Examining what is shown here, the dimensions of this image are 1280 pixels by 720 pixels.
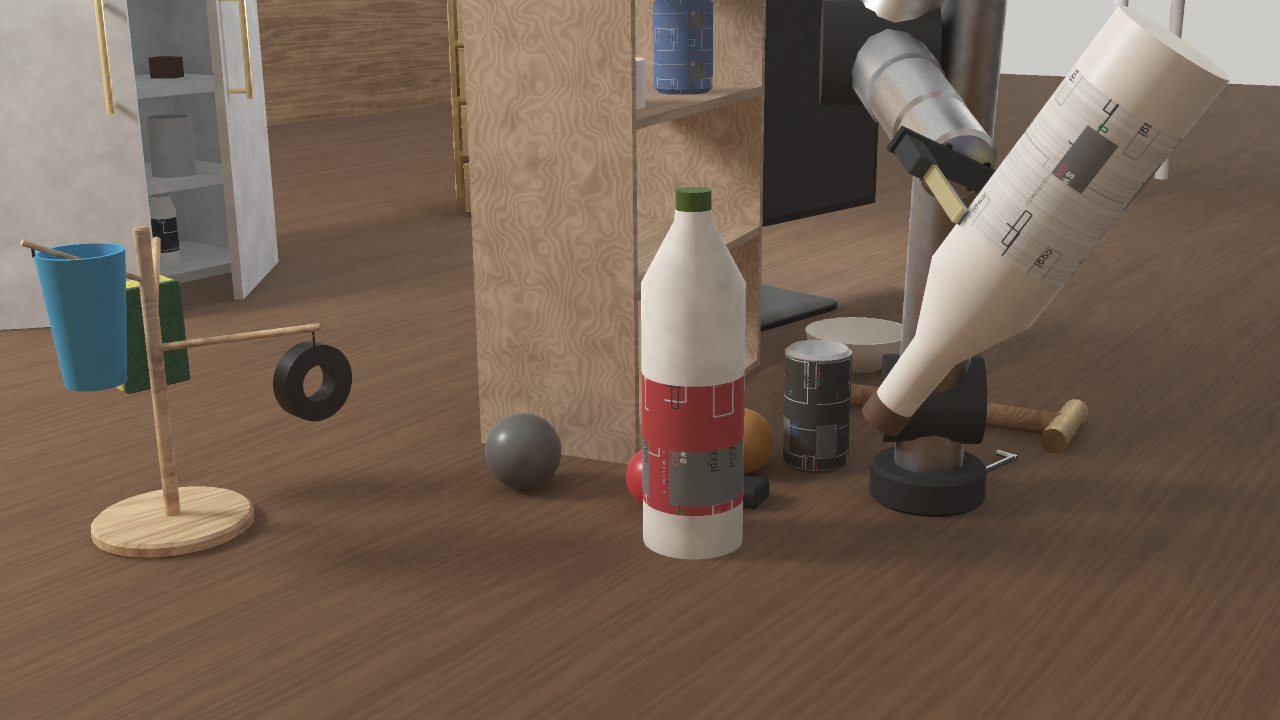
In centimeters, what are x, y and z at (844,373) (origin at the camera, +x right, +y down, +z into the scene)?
(20.0, 1.3, 135.3)

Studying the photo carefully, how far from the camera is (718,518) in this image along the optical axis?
1179 millimetres

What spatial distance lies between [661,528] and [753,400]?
0.44m

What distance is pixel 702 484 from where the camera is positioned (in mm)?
1165

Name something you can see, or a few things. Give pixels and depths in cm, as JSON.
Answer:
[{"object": "can", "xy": [817, 406], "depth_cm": 135.4}, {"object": "bowl", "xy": [860, 334], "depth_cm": 177.5}]

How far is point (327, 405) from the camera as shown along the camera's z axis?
119.0 cm

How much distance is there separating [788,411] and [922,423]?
0.16 m

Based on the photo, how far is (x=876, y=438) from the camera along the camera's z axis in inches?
58.06

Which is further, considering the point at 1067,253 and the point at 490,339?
the point at 490,339

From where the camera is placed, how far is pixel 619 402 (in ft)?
4.57

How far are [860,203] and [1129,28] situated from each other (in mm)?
1359

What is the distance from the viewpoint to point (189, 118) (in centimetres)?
220.9

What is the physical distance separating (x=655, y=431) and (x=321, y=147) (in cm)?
283.1

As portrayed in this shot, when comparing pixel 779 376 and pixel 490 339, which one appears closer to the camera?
pixel 490 339

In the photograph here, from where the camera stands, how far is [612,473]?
1.38 metres

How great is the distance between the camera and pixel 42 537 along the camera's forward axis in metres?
1.24

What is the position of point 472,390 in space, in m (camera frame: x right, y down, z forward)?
(-0.200, 0.036, 1.651)

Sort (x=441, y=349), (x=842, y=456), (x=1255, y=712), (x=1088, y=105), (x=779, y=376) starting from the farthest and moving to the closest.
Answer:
1. (x=441, y=349)
2. (x=779, y=376)
3. (x=842, y=456)
4. (x=1255, y=712)
5. (x=1088, y=105)
